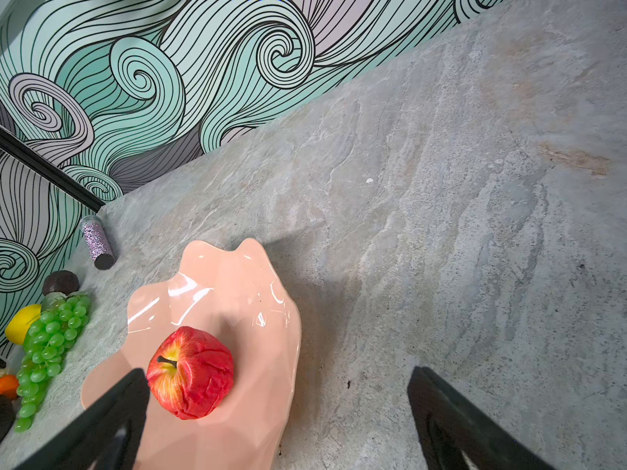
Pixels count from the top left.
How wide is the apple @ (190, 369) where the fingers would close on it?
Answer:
7.2 centimetres
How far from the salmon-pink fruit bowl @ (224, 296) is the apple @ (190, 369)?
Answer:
9.9 centimetres
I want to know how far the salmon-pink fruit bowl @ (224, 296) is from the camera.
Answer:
31.1 centimetres
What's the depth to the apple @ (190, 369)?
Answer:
21.9 centimetres
